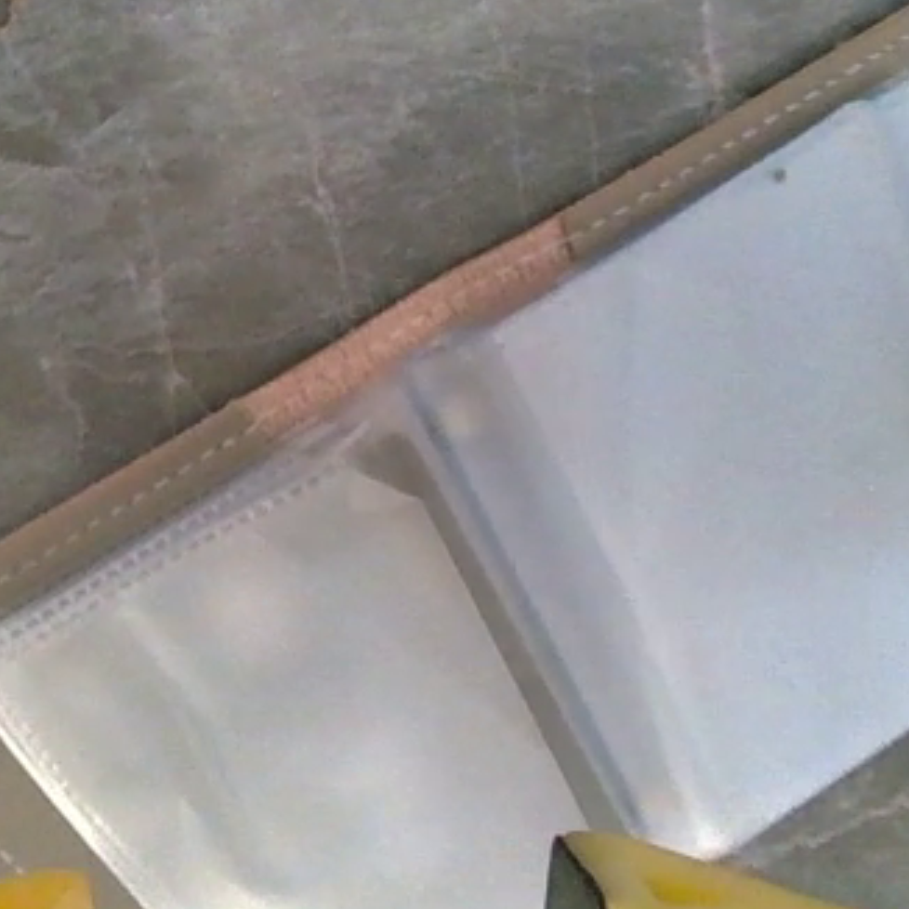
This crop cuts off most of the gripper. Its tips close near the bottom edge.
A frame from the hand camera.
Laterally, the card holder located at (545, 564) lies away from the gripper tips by 3.0 centimetres to the right.
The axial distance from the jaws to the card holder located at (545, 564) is 5.9 centimetres.
